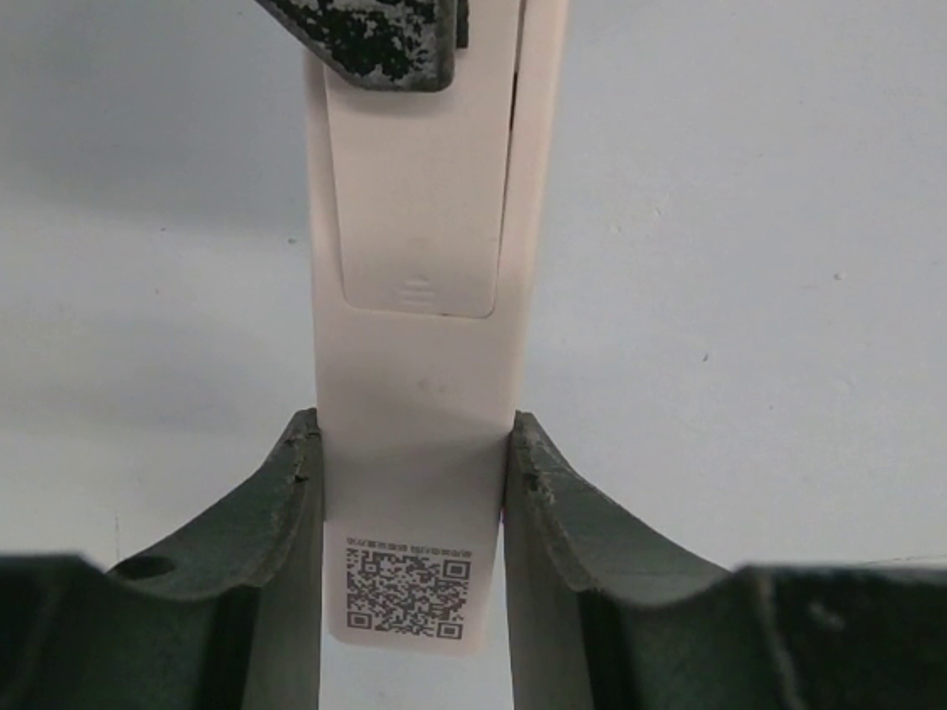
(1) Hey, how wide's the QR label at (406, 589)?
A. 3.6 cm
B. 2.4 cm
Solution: B.
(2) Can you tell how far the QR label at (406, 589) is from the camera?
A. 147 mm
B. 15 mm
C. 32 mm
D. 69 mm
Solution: A.
